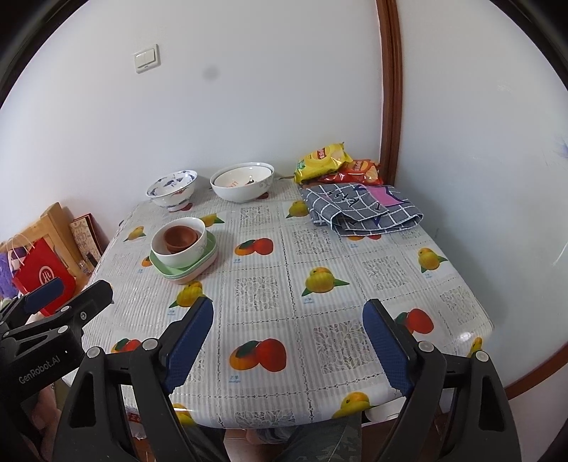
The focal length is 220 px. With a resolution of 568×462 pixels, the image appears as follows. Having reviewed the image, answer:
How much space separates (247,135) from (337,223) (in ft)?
1.443

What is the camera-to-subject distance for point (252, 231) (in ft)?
1.685

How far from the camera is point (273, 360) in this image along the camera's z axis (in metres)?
0.281

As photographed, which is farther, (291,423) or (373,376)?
(373,376)

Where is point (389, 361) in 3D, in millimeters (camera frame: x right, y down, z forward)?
(45, 53, 80)

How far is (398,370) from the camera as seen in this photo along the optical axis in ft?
0.229

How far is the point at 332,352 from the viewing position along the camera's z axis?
11.25 inches

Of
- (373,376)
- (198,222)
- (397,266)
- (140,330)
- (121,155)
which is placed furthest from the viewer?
(121,155)

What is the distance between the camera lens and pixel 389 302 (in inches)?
13.30

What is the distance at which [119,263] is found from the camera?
1.480 ft

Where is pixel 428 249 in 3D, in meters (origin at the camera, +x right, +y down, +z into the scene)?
(0.316, 0.016, 0.424)

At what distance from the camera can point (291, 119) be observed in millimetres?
648

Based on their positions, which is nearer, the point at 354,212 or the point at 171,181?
the point at 354,212

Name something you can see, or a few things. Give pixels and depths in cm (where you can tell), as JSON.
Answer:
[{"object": "light switch", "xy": [146, 59]}, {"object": "folded checked cloth", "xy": [362, 210], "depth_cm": 51.0}]

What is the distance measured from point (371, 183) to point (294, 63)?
463 mm

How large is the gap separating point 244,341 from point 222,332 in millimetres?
41

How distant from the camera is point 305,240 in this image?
481 millimetres

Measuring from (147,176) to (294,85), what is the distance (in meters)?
0.615
